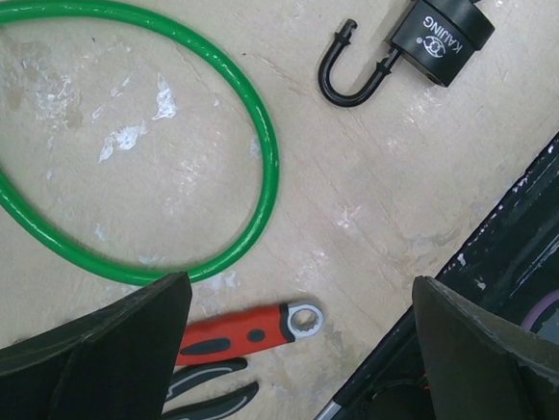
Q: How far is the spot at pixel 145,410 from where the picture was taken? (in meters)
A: ~0.113 meters.
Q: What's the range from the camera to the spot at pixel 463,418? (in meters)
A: ~0.092 meters.
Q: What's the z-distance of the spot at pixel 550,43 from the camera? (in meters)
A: ~0.282 meters.
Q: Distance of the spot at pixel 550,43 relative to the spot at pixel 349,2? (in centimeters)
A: ~15.2 centimeters.
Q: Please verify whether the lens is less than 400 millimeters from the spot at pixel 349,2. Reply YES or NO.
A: YES.
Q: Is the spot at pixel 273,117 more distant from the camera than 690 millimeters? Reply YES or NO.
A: NO.
